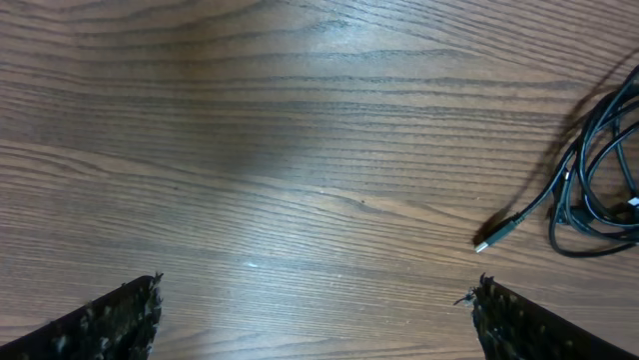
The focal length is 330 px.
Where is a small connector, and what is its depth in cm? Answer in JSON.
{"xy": [509, 224], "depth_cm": 28.7}
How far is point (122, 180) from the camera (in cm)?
23.8
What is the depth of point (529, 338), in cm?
7.1
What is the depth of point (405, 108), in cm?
23.9
